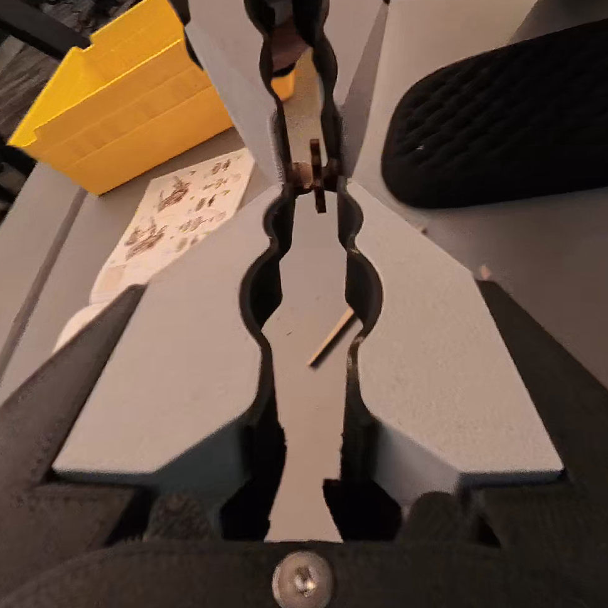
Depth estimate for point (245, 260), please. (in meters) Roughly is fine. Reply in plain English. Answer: I'd say 0.10 m.
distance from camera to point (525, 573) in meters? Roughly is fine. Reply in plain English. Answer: About 0.05 m.
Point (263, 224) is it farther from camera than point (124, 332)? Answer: yes
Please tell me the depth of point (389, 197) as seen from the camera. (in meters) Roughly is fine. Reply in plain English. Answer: It's 0.33 m away.
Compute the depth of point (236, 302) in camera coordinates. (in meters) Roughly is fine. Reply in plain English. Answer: Somewhere near 0.09 m.
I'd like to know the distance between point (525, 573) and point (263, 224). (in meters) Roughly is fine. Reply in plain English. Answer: I'd say 0.08 m.
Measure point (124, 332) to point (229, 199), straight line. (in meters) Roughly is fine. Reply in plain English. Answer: I get 0.35 m.
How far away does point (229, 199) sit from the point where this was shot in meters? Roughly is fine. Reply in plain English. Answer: Roughly 0.42 m.
